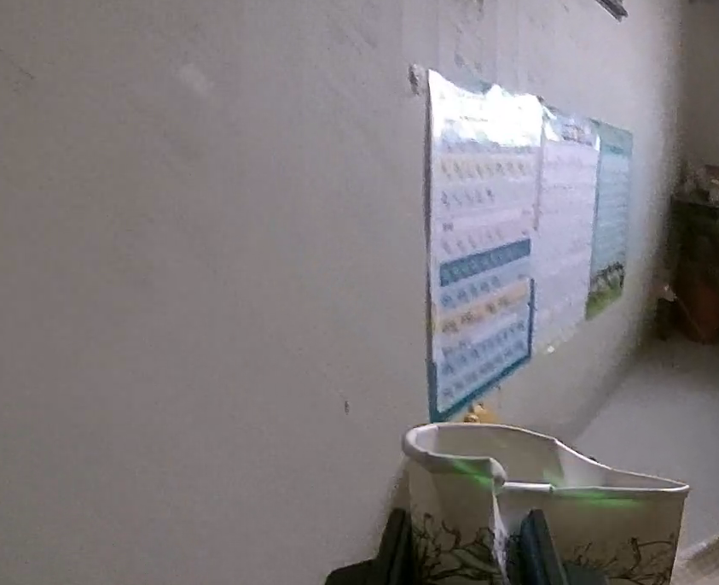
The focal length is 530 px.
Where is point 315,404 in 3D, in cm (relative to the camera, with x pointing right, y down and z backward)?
(-5.8, 14.0, -66.0)

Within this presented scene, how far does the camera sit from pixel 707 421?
58.83 inches

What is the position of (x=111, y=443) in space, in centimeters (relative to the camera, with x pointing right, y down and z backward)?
(-24.6, 13.0, -45.3)

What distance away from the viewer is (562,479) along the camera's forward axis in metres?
0.121

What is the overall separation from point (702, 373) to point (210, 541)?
2100mm

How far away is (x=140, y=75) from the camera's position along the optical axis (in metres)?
0.428

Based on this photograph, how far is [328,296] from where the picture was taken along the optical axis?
2.153 ft

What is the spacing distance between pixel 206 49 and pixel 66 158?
0.173 meters

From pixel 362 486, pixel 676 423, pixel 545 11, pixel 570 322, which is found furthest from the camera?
pixel 676 423

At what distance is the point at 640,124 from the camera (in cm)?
159.7

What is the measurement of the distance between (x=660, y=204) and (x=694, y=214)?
0.459 meters

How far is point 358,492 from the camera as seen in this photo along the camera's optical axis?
749 mm

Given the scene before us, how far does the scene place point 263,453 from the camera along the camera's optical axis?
0.604 m

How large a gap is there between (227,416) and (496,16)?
2.572ft

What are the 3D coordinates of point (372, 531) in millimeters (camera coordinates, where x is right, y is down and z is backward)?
(11, 379, -781)

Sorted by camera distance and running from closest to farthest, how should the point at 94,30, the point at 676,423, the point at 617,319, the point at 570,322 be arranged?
1. the point at 94,30
2. the point at 570,322
3. the point at 676,423
4. the point at 617,319

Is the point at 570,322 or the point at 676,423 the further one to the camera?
the point at 676,423

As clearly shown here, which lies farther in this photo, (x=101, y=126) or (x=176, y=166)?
(x=176, y=166)

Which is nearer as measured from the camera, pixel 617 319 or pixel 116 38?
pixel 116 38

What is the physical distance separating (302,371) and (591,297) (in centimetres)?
109.3

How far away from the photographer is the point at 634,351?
196.0cm

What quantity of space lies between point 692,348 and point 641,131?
115.9 centimetres

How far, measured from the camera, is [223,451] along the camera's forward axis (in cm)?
55.8
